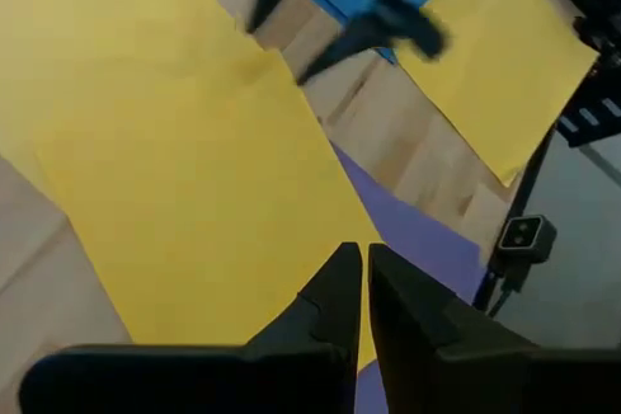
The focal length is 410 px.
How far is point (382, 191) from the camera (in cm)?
42.6
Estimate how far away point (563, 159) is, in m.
1.751
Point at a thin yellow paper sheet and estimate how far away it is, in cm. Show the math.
Pixel: (208, 200)
Endpoints: (86, 251), (319, 126)
Span in the image = sqrt((319 - 86)^2 + (251 - 126)^2) = 264 px
Actual span ≈ 23.2 cm
Depth = focal length * actual span / span in the image = 410 * 23.2 / 264 = 36.0 cm
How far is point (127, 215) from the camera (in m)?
0.329
